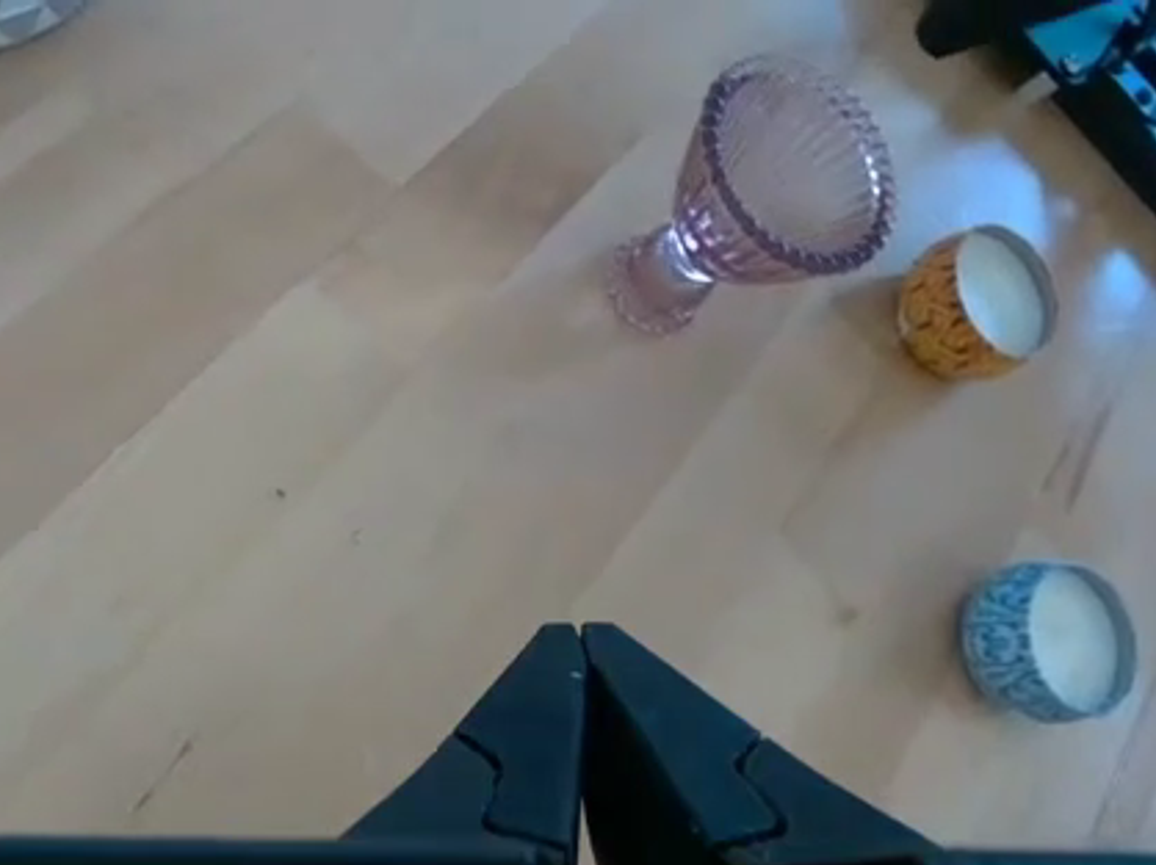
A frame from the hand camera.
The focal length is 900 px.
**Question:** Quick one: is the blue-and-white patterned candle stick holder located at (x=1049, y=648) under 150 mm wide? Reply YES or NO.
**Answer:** YES

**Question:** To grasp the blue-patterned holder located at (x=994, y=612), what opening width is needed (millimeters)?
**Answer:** 70 mm

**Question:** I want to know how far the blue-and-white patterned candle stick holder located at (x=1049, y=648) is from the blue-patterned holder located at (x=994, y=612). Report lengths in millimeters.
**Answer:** It comes to 22 mm.

